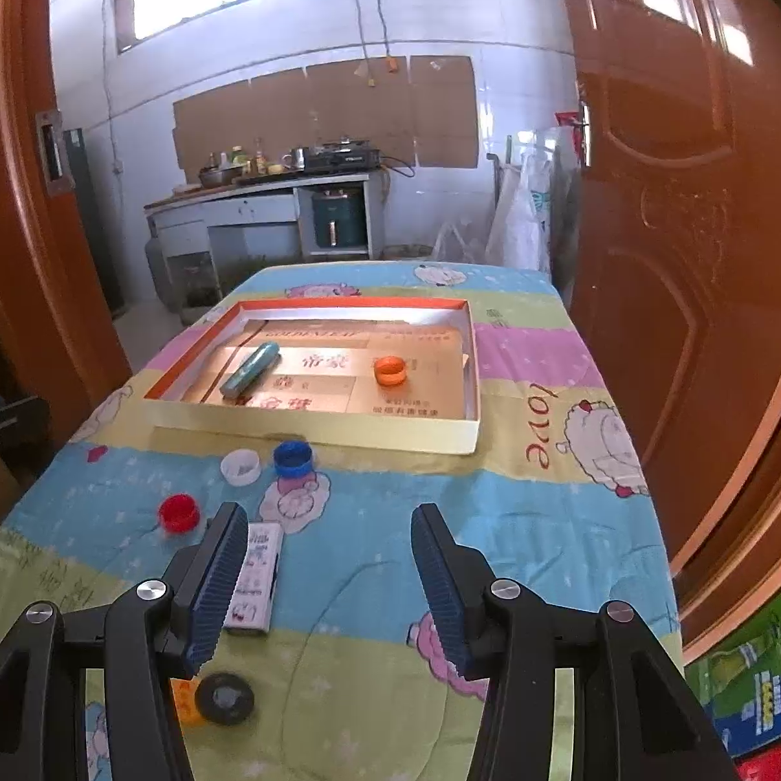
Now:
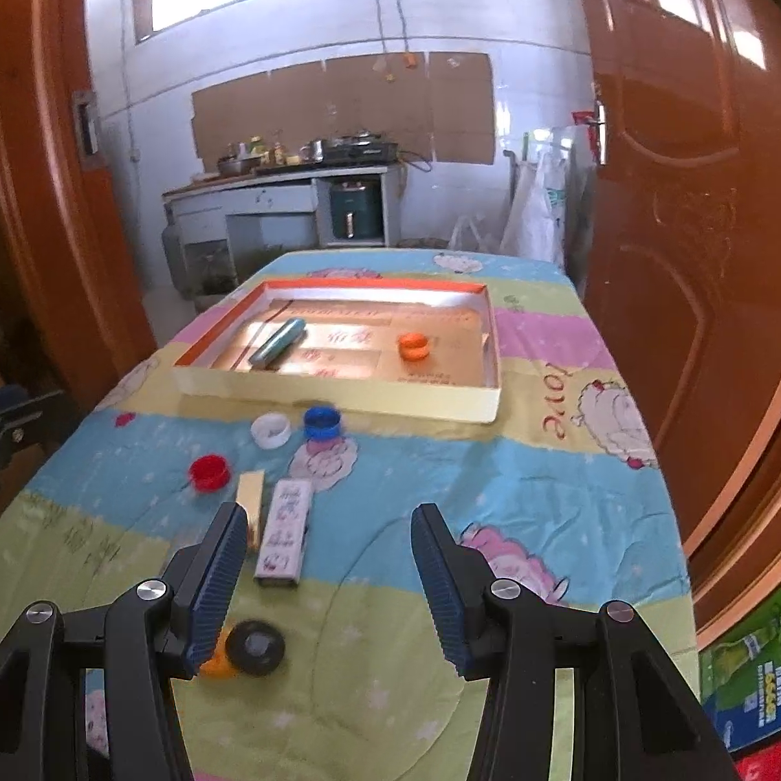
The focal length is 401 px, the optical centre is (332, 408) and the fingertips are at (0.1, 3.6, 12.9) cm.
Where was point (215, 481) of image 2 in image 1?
[184, 522]
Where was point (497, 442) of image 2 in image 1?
[477, 476]
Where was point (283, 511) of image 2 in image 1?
[251, 557]
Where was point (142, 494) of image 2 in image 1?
[114, 535]
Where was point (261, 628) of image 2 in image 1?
[229, 681]
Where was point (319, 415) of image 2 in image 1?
[290, 451]
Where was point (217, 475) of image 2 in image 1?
[186, 517]
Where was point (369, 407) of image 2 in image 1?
[342, 440]
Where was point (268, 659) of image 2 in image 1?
[237, 712]
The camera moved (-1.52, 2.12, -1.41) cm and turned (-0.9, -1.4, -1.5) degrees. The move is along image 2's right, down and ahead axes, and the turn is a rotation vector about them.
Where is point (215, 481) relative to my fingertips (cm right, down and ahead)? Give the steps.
In image 1: (184, 522)
Lens distortion: too large to triangulate
Estimated depth ≈ 27.5 cm
Right of the camera ≈ -8.3 cm
Down from the camera ≈ 5.2 cm
From the fingertips = (right, down, depth) − fingertips = (-8.3, 5.2, 27.5) − (0.1, 3.6, 12.9) = (-8.4, 1.6, 14.6) cm
Between the fingers? no
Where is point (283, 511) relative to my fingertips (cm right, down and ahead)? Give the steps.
In image 1: (251, 557)
Lens distortion: too large to triangulate
Estimated depth ≈ 24.6 cm
Right of the camera ≈ -3.1 cm
Down from the camera ≈ 6.5 cm
From the fingertips = (right, down, depth) − fingertips = (-3.1, 6.5, 24.6) − (0.1, 3.6, 12.9) = (-3.2, 2.9, 11.7) cm
Between the fingers? no
